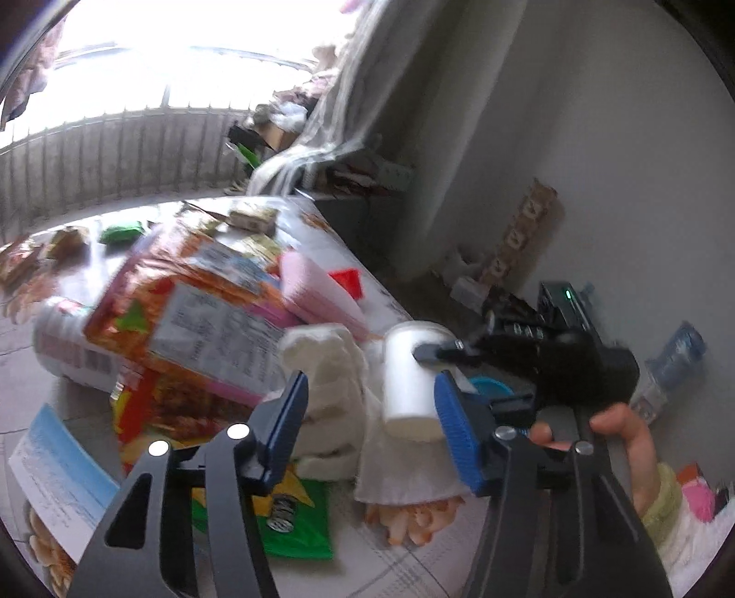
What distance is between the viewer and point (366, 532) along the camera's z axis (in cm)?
15.7

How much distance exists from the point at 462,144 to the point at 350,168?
1.753ft

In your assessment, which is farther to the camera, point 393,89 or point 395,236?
point 395,236

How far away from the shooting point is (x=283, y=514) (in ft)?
0.451

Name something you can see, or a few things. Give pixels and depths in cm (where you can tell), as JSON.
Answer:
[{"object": "blue-white paper", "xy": [55, 479]}, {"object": "green wrapper", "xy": [294, 520], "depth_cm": 14.0}, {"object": "white glove", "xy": [326, 396], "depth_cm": 18.1}, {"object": "white bottle", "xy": [69, 345]}, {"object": "orange snack bag", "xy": [193, 313], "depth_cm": 16.2}, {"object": "napkin", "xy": [404, 474], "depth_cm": 20.1}]

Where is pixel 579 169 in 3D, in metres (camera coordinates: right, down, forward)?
(1.245, -0.831, 1.156)

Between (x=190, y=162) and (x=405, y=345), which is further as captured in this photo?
(x=190, y=162)

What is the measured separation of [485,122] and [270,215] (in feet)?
3.863

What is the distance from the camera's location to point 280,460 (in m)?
0.075

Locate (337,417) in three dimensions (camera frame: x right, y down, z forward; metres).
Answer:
(-0.020, 0.070, 0.177)

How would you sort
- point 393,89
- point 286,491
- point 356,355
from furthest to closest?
point 393,89 > point 356,355 > point 286,491

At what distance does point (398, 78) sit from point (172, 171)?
1604 millimetres

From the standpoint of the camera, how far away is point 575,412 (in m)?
0.169

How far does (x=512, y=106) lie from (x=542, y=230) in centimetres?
76.0

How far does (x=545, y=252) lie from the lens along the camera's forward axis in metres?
1.457

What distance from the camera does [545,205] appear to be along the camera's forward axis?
121.7cm

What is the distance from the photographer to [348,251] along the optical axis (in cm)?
47.2

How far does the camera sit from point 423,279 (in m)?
1.567
